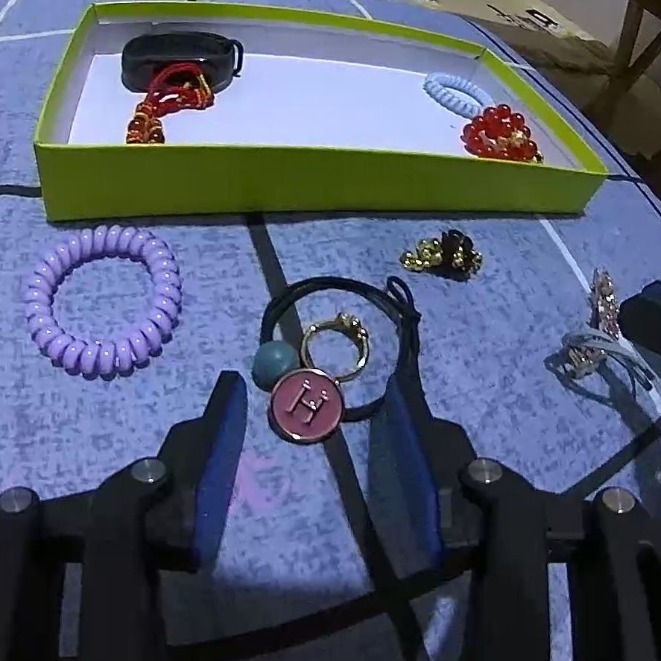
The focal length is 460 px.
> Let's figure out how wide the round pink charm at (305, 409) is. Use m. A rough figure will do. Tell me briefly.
Measured across, the round pink charm at (305, 409) comes to 0.02 m.
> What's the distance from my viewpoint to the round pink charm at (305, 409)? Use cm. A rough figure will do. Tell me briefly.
From the viewpoint of this photo, the round pink charm at (305, 409) is 12 cm away.
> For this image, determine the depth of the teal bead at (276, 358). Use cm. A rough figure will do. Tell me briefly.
The teal bead at (276, 358) is at a depth of 13 cm.
